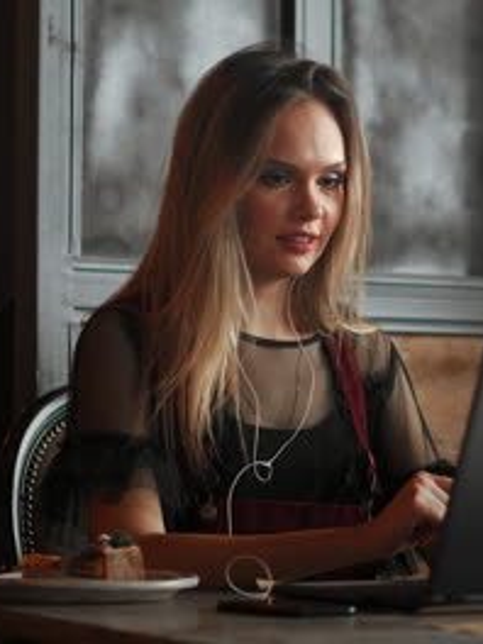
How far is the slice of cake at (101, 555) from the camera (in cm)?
280.6
